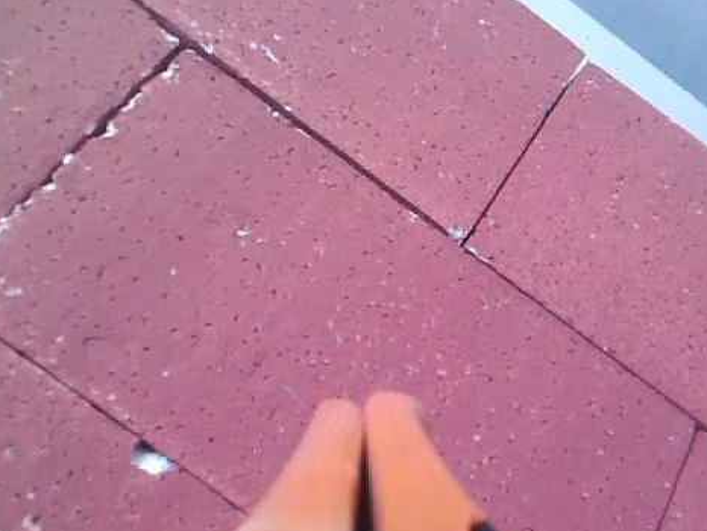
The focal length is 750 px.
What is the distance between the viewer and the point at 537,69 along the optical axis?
1.048 feet

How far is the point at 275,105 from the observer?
0.278 m

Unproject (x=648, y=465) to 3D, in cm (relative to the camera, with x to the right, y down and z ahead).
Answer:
(10.6, 7.1, 26.9)

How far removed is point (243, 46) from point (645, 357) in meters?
0.192

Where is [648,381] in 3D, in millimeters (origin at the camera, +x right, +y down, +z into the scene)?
(111, 44, 280)

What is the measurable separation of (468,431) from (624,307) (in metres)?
0.085

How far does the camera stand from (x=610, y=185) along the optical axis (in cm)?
30.8

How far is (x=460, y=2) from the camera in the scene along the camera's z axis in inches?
12.64

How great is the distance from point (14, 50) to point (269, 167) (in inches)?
3.67

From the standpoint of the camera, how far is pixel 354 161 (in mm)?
279

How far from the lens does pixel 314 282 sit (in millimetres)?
257

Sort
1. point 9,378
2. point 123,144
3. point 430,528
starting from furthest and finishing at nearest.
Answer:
point 123,144
point 9,378
point 430,528

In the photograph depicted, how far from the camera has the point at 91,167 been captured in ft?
0.815

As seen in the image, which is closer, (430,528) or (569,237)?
(430,528)

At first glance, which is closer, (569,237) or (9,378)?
(9,378)

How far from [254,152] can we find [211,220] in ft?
0.102

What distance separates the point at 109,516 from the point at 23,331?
0.196 ft

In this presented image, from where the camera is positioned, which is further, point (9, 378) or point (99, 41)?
point (99, 41)

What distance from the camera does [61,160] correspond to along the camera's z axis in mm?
247

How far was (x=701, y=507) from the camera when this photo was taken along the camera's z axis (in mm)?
268

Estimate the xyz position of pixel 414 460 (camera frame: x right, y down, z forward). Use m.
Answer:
(0.008, 0.024, 0.094)

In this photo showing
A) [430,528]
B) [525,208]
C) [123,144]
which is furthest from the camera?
[525,208]

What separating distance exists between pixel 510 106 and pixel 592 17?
0.616ft
